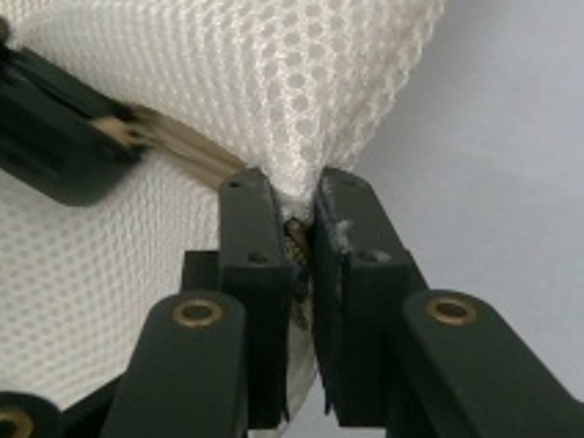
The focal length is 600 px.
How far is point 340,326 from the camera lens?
0.081m

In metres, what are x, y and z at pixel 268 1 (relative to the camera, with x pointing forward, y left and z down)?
(0.114, 0.005, -0.042)

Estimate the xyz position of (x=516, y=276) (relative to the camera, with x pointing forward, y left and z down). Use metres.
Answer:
(0.172, -0.063, 0.016)

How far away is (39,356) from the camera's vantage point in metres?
0.171

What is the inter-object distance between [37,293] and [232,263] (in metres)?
0.119

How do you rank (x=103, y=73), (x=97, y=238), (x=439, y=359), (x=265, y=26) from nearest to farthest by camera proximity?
(x=439, y=359)
(x=265, y=26)
(x=103, y=73)
(x=97, y=238)

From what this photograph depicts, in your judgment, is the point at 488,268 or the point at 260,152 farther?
the point at 488,268

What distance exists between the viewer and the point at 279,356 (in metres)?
0.080

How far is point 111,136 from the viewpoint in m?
0.142

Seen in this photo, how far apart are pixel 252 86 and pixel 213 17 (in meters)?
0.017

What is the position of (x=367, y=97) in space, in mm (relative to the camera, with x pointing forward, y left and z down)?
(128, -16, -26)

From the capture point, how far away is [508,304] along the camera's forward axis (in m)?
0.170

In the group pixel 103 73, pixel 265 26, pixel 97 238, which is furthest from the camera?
pixel 97 238

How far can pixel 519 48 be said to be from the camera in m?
0.195

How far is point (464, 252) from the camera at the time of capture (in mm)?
177

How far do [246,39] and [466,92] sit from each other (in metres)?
0.105

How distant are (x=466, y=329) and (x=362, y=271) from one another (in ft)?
0.047

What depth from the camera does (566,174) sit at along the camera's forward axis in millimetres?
179

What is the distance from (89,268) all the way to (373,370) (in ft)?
0.369

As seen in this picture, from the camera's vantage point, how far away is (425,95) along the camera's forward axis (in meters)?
0.196

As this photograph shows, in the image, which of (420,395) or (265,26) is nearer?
(420,395)

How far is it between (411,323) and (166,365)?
0.028 metres

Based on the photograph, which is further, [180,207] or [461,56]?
[461,56]
